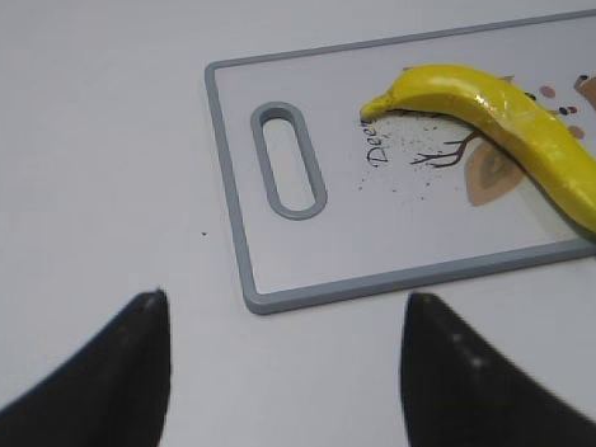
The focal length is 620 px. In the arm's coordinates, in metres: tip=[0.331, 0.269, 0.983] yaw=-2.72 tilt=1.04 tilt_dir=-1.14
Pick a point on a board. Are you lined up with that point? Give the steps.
Board: at (372, 255)
Spot straight below the gripper: below the image
Offset right in the image ≈ 0.057 m
Offset up in the image ≈ 0.155 m
Image right, in the arm's axes = (cos(yaw), sin(yaw)) = (cos(-2.72), sin(-2.72)) = (-0.912, -0.409)
Image up, in the arm's axes = (-sin(yaw), cos(yaw)) = (0.409, -0.912)
Move = offset right × image right + offset up × image up = 0.057 × (-0.912, -0.409) + 0.155 × (0.409, -0.912) = (0.011, -0.165) m
Target = tip + move = (0.331, 0.269) + (0.011, -0.165) = (0.342, 0.104) m
Length of the move = √(0.011² + (-0.165)²) = 0.165 m
Lined up (within 0.02 m)? 0.165 ≥ 0.02, so no
